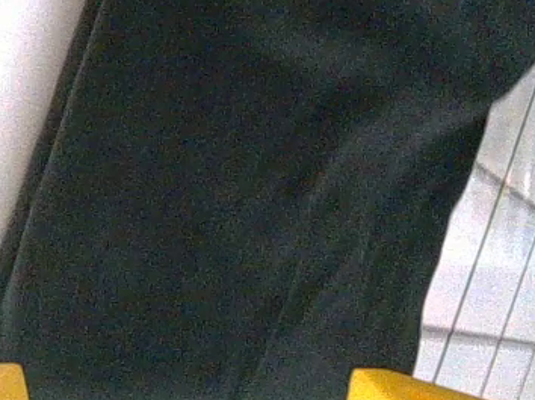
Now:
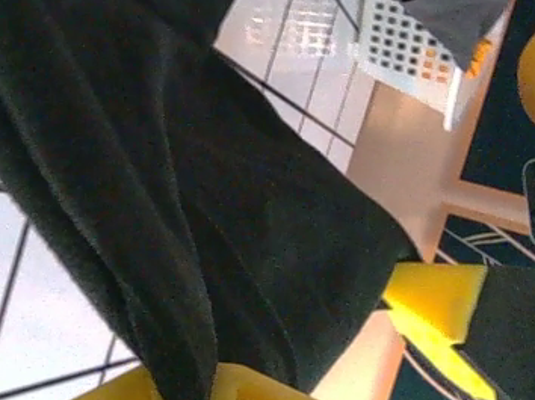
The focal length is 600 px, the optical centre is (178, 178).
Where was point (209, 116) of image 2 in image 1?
out of view
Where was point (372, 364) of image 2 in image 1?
out of view
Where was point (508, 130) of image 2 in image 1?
out of view
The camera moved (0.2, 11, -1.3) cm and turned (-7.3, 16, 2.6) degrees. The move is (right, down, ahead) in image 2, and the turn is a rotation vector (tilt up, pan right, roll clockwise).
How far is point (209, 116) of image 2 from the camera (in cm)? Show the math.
Same point in image 1: out of view, so can't triangulate
Estimated depth: about 27.1 cm
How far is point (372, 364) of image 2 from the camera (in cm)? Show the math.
Same point in image 1: out of view, so can't triangulate
Estimated depth: about 73.2 cm
